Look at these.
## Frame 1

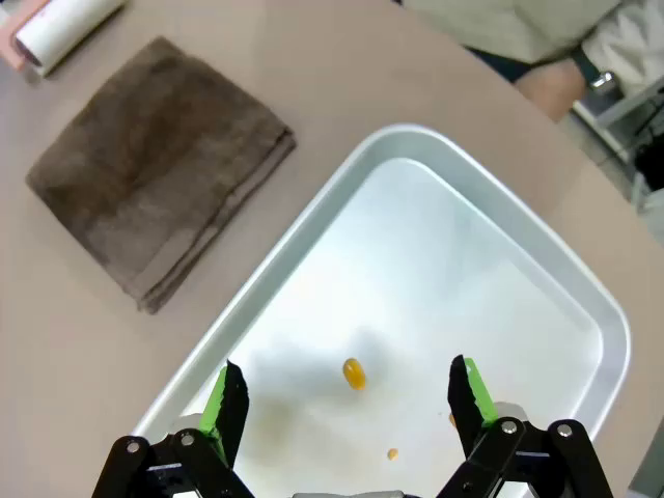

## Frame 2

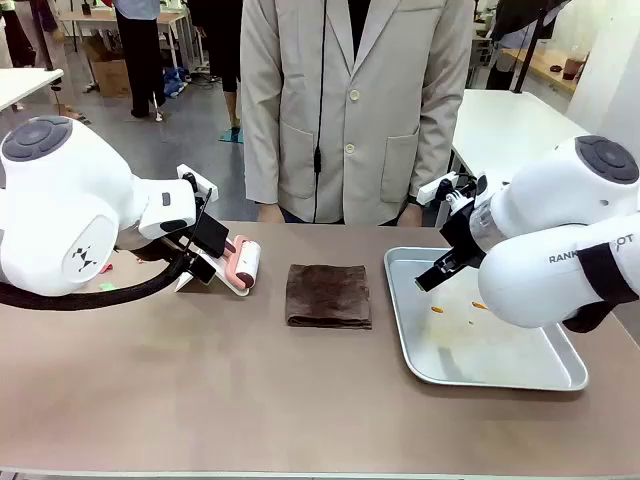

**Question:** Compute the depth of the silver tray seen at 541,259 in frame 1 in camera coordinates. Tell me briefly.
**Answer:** 27.4 centimeters, roughly.

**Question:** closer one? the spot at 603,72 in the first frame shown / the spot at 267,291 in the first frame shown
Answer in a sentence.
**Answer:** The closer one is the spot at 267,291 in the first frame shown.

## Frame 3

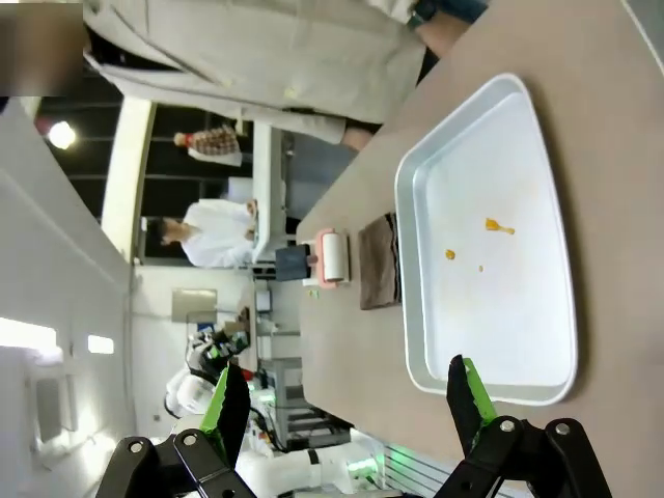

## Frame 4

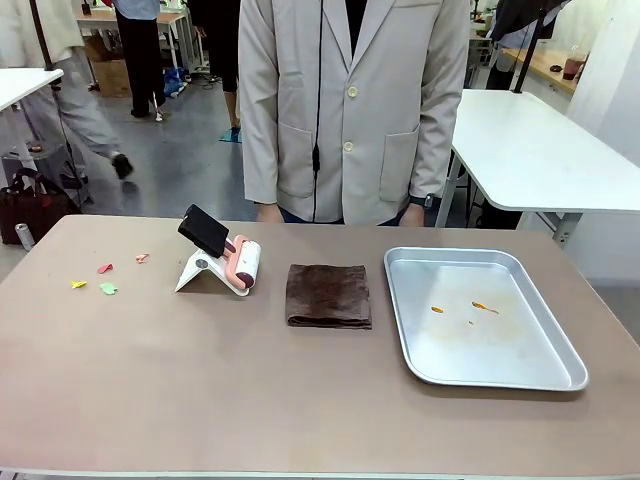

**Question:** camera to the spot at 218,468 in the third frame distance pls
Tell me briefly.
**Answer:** Somewhere near 8.7 centimeters.

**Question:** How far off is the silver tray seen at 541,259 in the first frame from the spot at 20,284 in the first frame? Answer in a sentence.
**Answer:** It comes to 41.4 centimeters.

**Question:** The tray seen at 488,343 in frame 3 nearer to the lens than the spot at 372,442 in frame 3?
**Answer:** Yep

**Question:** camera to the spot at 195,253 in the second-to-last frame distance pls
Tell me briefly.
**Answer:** 242.2 centimeters from the camera.

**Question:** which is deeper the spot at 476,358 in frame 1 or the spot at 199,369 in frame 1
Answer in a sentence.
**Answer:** The farther one is the spot at 476,358 in frame 1.

